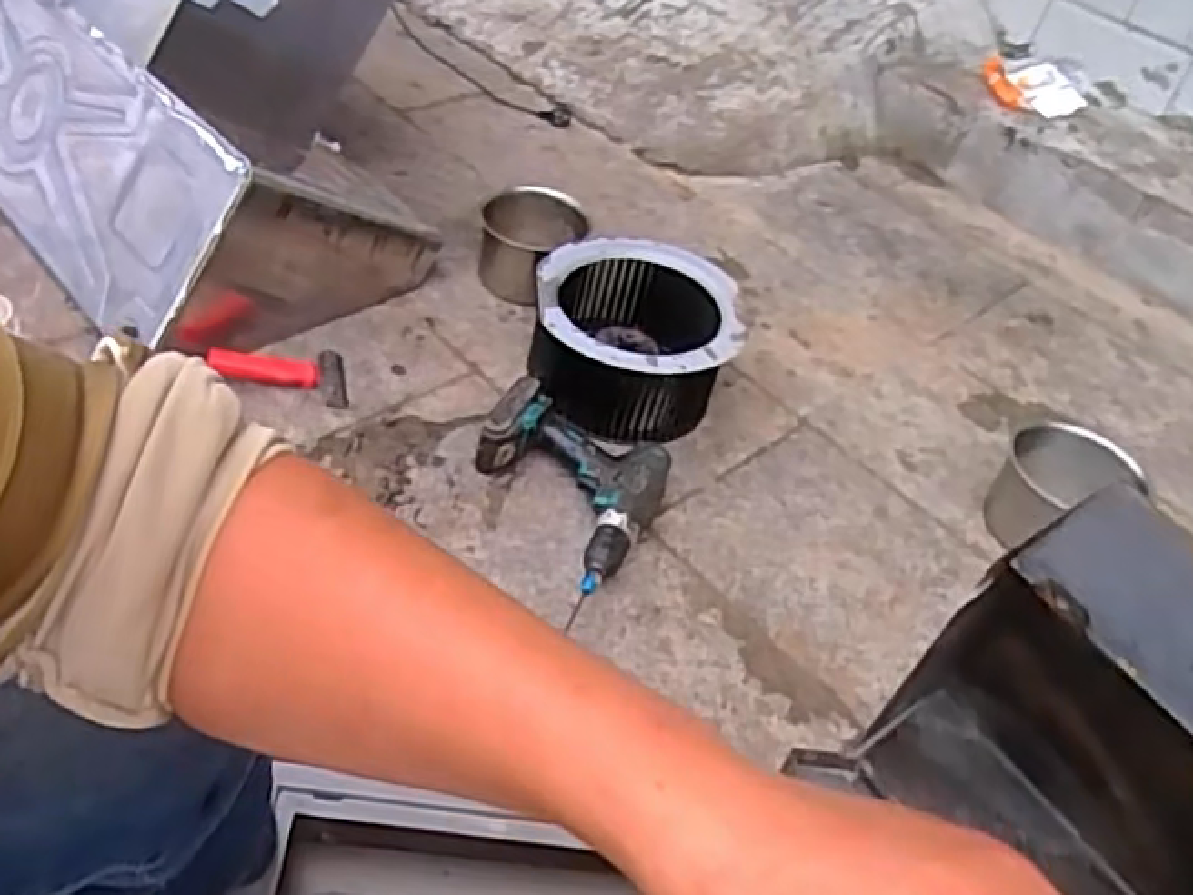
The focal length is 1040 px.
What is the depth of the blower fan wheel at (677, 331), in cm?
128.3
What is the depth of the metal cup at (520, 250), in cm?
146.2
